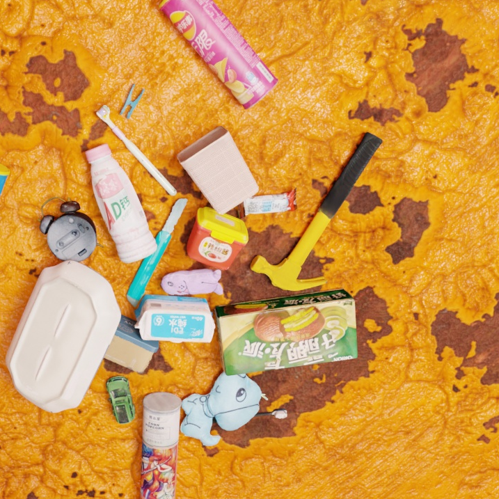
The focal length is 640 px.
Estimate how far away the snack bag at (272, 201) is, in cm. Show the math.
Edges: (244, 207), (295, 198)
Real size ≈ 8.9 cm
Size in pixels = √((295 − 244)² + (207 − 198)²) = 52 px
Depth = focal length × real size / size in pixels = 640 × 8.9 / 52 = 109.5 cm
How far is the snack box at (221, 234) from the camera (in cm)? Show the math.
Edges: (194, 225), (245, 245)
Real size ≈ 9.3 cm
Size in pixels = √((245 − 194)² + (245 − 225)²) = 55 px
Depth = focal length × real size / size in pixels = 640 × 9.3 / 55 = 108.2 cm
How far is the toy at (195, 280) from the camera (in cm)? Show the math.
Edges: (161, 285), (221, 284)
Real size ≈ 10.4 cm
Size in pixels = √((221 − 161)² + (285 − 284)²) = 60 px
Depth = focal length × real size / size in pixels = 640 × 10.4 / 60 = 110.9 cm
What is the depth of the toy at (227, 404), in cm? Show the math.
Edges: (183, 433), (256, 382)
Real size ≈ 16.3 cm
Size in pixels = √((256 − 183)² + (433 − 382)²) = 89 px
Depth = focal length × real size / size in pixels = 640 × 16.3 / 89 = 117.2 cm
